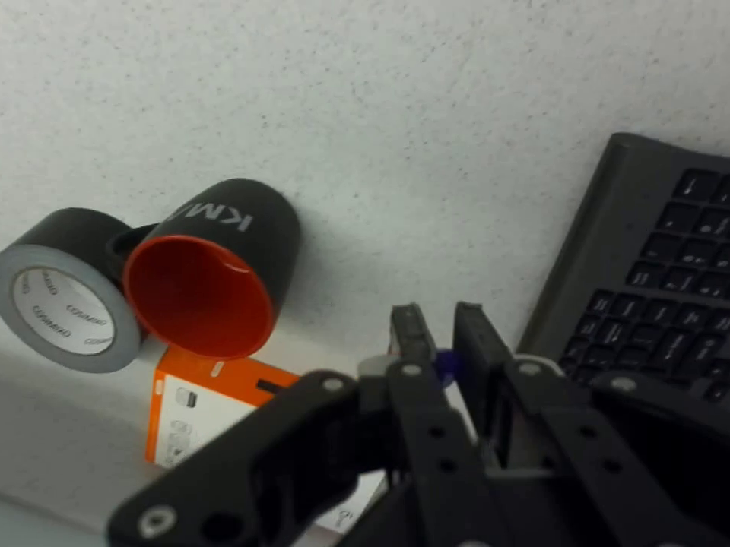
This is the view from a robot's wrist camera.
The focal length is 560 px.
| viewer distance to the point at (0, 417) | 23 inches |
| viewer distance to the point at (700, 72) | 11 inches |
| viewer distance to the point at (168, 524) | 3 inches |
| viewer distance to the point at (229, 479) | 4 inches |
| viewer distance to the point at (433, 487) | 3 inches |
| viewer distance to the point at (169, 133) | 14 inches |
